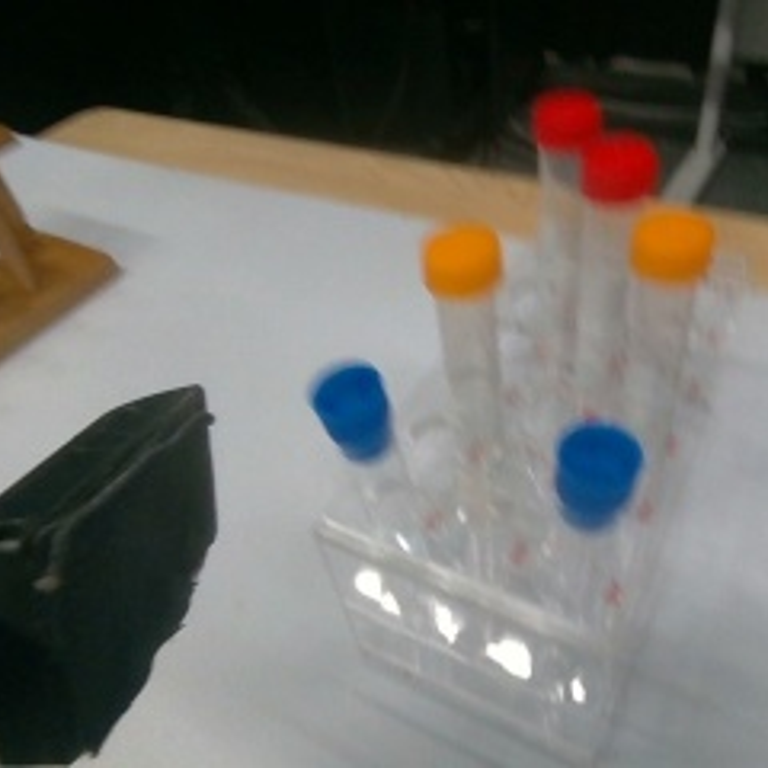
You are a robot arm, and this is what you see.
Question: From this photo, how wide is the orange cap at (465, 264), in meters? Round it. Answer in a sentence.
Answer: It's about 0.02 metres across.

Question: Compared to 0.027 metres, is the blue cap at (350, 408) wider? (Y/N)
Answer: N

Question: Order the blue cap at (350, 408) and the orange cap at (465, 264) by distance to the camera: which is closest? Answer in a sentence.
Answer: The blue cap is closest.

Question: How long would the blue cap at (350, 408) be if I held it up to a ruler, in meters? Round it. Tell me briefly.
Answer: About 0.02 metres, I think.

